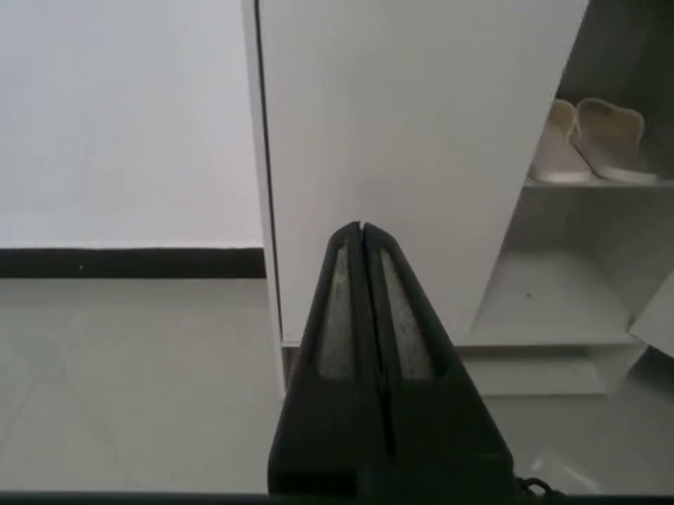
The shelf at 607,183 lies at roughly 49 centimetres from the camera.
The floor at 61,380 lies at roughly 65 centimetres from the camera.
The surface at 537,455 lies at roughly 61 centimetres from the camera.
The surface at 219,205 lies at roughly 70 centimetres from the camera.
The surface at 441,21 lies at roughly 32 centimetres from the camera.
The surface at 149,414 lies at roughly 62 centimetres from the camera.
